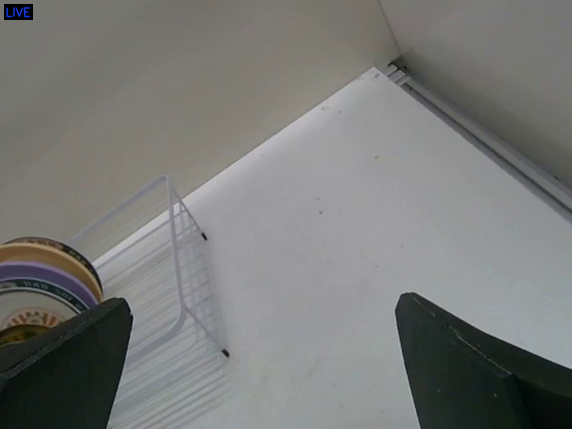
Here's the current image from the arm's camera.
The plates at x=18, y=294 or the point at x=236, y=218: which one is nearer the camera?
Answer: It looks like the plates at x=18, y=294 is nearer.
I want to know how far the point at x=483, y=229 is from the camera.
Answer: I'd estimate 0.486 m.
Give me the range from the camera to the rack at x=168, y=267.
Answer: It's about 0.723 m away.
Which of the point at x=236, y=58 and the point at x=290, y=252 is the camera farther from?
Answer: My answer is the point at x=236, y=58.
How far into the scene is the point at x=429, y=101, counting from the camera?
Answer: It's roughly 0.708 m from the lens.
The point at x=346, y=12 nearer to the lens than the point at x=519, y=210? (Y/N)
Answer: N
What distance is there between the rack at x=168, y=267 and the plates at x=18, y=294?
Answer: About 0.210 m.
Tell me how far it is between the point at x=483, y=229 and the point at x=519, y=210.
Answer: That's roughly 0.039 m.
